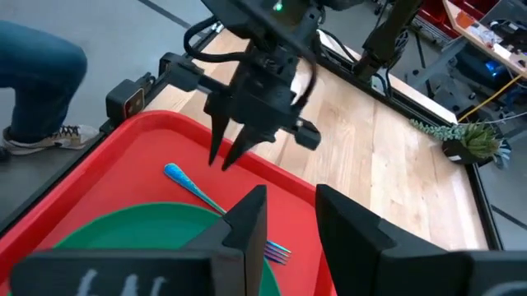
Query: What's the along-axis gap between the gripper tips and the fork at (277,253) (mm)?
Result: 188mm more.
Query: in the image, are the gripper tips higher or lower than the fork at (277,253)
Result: In the image, the gripper tips appear higher than the fork at (277,253).
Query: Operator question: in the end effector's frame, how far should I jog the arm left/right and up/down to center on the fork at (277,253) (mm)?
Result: Go 6mm to the right and 201mm down.
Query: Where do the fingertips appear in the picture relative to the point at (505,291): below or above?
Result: The fingertips appear above the point at (505,291) in the picture.
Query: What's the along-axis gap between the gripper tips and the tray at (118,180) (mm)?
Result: 198mm more.
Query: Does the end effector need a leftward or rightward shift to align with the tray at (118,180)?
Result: Hmm, left.
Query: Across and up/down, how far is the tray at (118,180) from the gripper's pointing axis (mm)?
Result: Move the gripper 193mm to the left and 96mm down.
